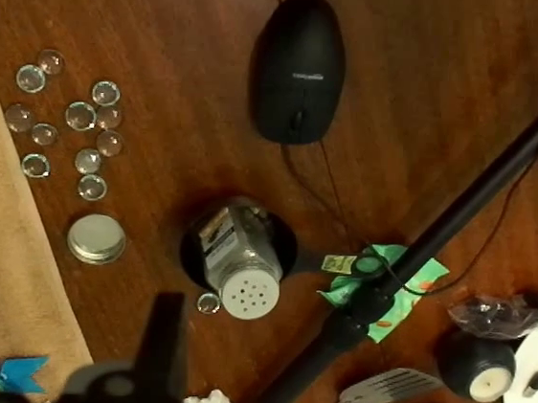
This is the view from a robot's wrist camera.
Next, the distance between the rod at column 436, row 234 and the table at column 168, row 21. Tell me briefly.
Best guess: 10.3 inches.
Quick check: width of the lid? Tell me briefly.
The lid: about 1.8 inches.
